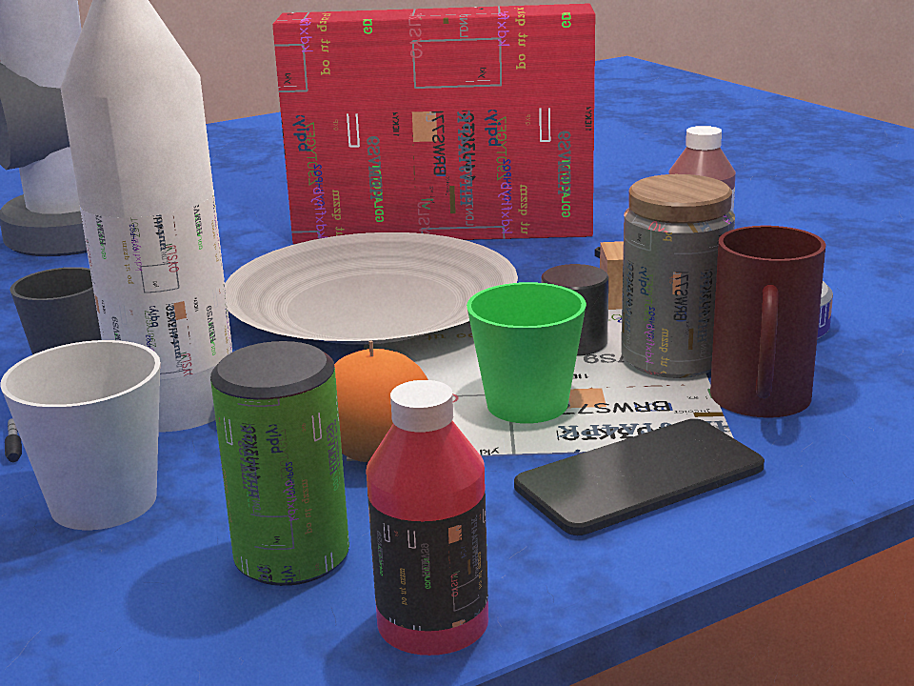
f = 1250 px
- farthest of the surface at column 447, row 524 and the box at pixel column 439, row 121: box at pixel column 439, row 121
- depth to the plate at pixel column 365, row 287 (inches): 42.6
- the cup at pixel column 526, row 353 camera range (inches): 32.3
- the surface at column 185, row 309 depth estimate (inches): 32.8
- closer: the surface at column 406, row 375 or the surface at column 324, row 270: surface at column 406, row 375
- less depth (the surface at column 643, row 193 vs the surface at column 290, row 374): surface at column 290, row 374
- lens-to-surface at column 117, row 16 distance (inches): 30.3
